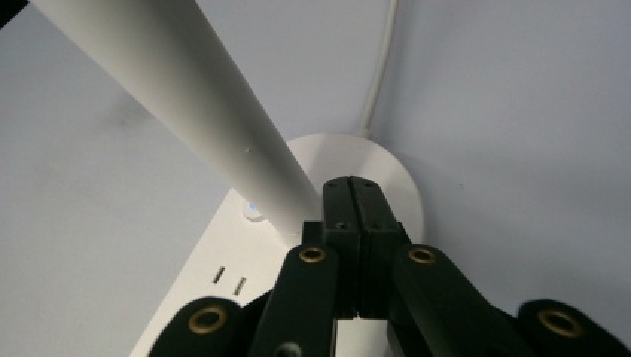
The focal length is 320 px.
| closer to camera (point (226, 85) vs point (280, 112)) | Point (226, 85) |
| point (182, 121) distance from lens | 7.0 centimetres |
| camera depth of point (558, 299) | 12.4 centimetres |
| range to the stem @ (179, 97) | 6.5 centimetres |
| depth of point (505, 43) | 18.8 centimetres |
| point (237, 128) vs point (509, 146) closest | Point (237, 128) |
| est. distance the stem @ (179, 97) to point (509, 146) | 15.5 centimetres |
